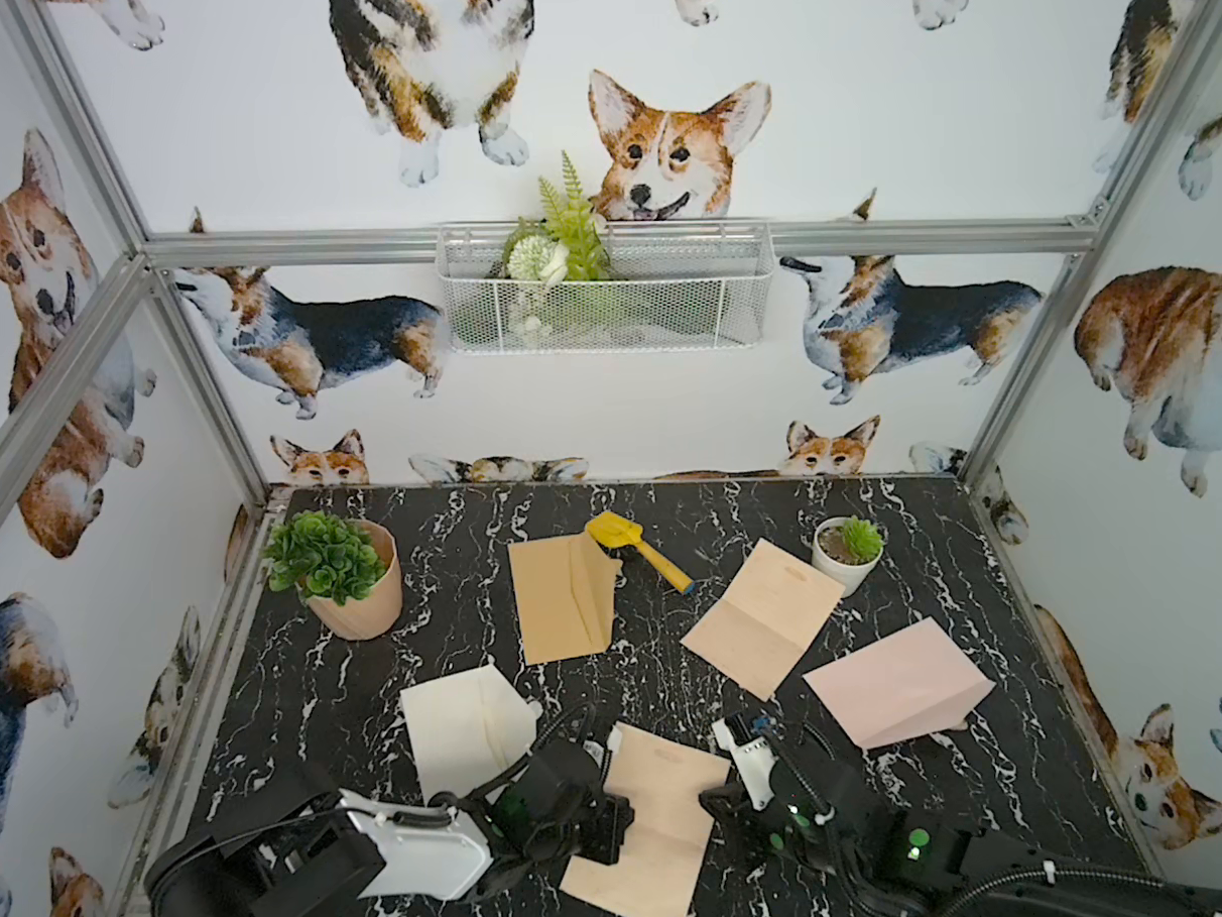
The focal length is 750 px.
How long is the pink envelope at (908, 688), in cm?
21.3
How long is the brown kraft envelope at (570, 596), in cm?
20.9
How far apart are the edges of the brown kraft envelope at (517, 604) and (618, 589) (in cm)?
14.9
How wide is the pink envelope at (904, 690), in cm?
14.6
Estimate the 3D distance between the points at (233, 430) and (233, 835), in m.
0.83
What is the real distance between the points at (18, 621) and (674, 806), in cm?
71.0
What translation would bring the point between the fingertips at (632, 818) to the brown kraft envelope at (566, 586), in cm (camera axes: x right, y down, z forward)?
-8.4, -26.1, 22.2
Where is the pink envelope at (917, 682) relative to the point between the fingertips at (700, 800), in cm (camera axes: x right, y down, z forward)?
32.0, -9.4, 19.5
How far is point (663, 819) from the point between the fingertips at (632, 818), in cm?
3.8
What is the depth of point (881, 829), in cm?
63.6
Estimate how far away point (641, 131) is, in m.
0.87
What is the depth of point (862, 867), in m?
0.61
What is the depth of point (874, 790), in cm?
91.3
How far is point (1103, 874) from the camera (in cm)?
51.3
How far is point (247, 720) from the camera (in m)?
0.97
